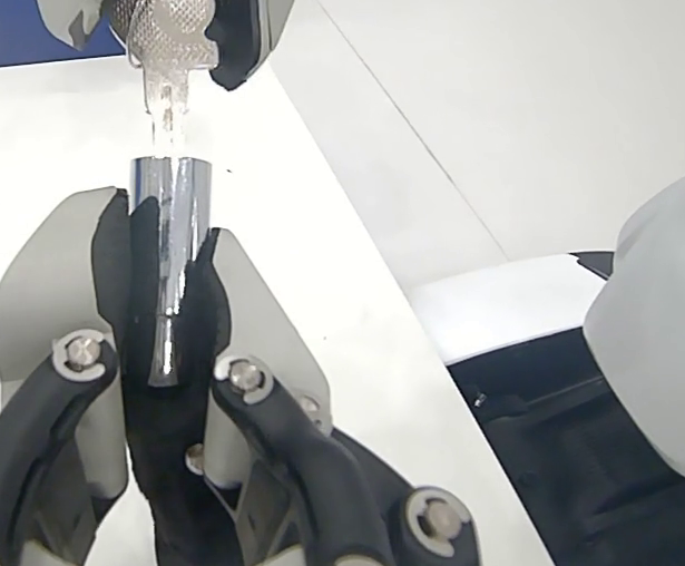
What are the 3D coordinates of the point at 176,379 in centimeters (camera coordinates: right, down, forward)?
(-3.3, 2.0, 10.7)

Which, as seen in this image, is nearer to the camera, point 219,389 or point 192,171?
point 219,389

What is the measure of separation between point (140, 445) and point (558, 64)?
2279 millimetres

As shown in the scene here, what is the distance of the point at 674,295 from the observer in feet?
1.435

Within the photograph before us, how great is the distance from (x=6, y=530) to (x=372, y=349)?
405 mm

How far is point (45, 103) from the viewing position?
51.5cm

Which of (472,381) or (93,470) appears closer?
(93,470)

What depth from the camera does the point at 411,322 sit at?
0.487 metres

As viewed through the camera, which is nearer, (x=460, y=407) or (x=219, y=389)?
(x=219, y=389)

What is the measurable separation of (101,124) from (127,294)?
1.615ft

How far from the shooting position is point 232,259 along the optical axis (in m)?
0.113

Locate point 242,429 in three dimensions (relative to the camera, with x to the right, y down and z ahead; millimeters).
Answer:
(-15, 23, 84)

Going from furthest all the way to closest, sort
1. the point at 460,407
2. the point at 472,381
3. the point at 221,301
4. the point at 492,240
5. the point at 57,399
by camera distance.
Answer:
1. the point at 492,240
2. the point at 472,381
3. the point at 460,407
4. the point at 221,301
5. the point at 57,399

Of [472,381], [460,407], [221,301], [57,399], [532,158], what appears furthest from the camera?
[532,158]

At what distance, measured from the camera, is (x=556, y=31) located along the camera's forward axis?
2.230 m

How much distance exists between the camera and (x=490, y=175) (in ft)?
5.408

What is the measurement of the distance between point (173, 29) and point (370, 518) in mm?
97

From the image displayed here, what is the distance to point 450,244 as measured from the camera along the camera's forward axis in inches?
57.24

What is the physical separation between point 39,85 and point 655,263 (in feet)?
1.950

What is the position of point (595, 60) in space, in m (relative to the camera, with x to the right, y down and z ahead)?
(0.891, -0.800, 2.168)

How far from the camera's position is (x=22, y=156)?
46.4 cm

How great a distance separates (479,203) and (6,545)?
1.584 metres

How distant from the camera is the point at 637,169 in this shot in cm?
183.2
